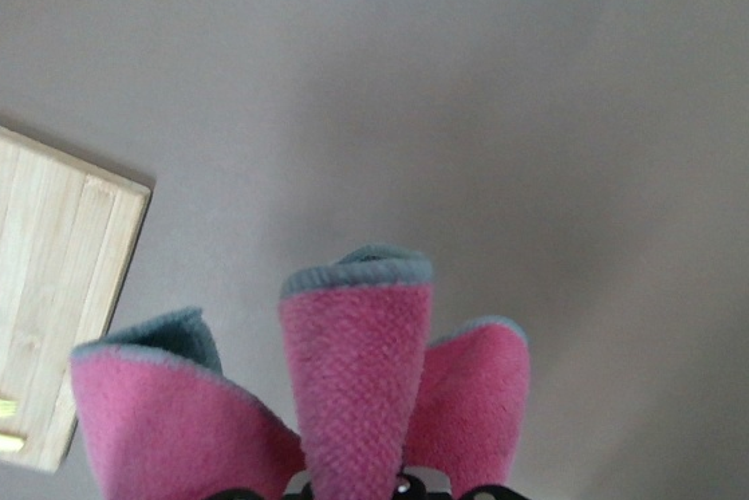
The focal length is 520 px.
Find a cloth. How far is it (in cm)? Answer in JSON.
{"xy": [177, 434], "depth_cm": 14.5}
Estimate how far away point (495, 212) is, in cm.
41.9
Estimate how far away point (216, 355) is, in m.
0.182
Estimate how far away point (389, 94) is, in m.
0.372
